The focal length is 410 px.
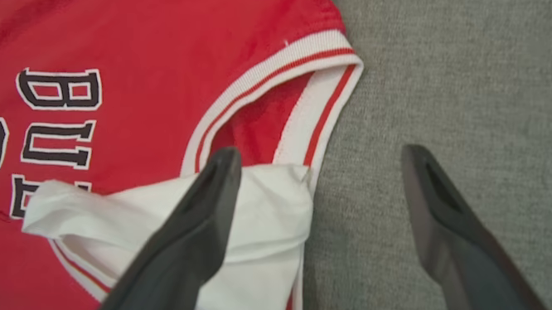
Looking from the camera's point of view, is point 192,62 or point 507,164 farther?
point 192,62

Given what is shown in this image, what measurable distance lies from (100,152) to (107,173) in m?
0.014

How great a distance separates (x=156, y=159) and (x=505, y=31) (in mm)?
165

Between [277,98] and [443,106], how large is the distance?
0.072 metres

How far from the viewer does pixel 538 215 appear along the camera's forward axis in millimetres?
135

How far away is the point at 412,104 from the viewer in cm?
16.1

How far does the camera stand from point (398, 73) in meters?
0.167

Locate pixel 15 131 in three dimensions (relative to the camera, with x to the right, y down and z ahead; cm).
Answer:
(-15.7, -1.5, 25.5)

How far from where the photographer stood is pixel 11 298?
22.2cm

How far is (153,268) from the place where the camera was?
2.82 inches

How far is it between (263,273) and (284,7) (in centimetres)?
11.8

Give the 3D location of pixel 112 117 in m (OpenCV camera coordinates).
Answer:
(-0.087, -0.021, 0.224)

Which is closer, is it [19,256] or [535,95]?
[535,95]

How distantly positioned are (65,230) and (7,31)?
0.189 m

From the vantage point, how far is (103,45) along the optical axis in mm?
241

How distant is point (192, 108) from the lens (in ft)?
0.658

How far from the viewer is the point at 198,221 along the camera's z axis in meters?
0.080

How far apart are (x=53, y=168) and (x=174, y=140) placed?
8.0 cm

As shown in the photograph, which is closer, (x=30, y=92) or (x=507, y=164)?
(x=507, y=164)

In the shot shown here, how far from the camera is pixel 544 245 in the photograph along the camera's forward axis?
0.434ft

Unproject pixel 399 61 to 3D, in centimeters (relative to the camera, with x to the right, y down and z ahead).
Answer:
(5.3, -4.0, 16.8)
